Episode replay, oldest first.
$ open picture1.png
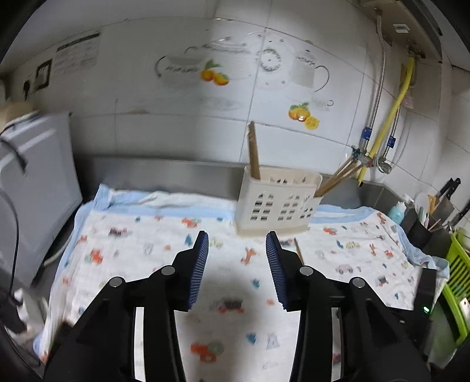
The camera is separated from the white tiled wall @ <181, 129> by 39.6 cm.
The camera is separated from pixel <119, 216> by 35.6 cm.
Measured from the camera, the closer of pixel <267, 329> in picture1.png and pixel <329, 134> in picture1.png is pixel <267, 329> in picture1.png.
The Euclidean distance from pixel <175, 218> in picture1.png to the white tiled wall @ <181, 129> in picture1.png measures 20.8 cm.
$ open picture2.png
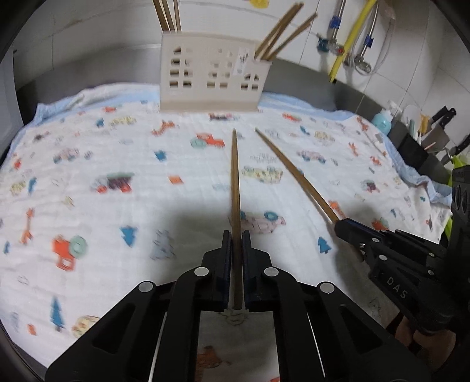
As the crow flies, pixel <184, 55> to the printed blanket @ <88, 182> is 21.9 cm.
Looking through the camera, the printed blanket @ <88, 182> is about 15.2 cm away.
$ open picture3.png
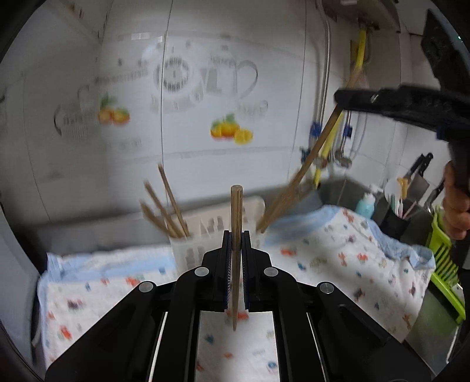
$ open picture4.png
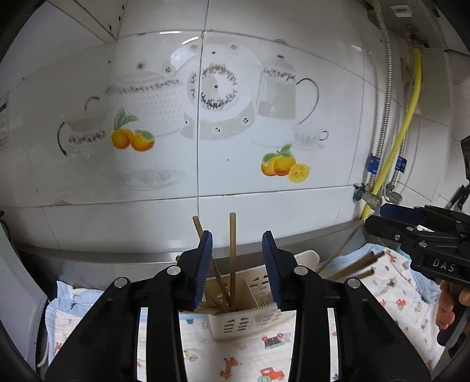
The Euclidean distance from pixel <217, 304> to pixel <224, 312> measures 1.4 cm.
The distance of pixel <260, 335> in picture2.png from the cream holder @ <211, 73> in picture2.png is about 33.2 cm.
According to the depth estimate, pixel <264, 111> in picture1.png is 40.4 cm from the camera.
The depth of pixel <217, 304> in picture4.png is 18.7 cm.
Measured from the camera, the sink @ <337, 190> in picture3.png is 63.4 cm away.
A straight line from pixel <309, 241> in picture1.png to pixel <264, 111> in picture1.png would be 33.5 cm long.
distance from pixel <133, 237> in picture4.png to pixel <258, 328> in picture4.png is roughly 26.8 cm
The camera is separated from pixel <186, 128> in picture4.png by 22.8 cm.
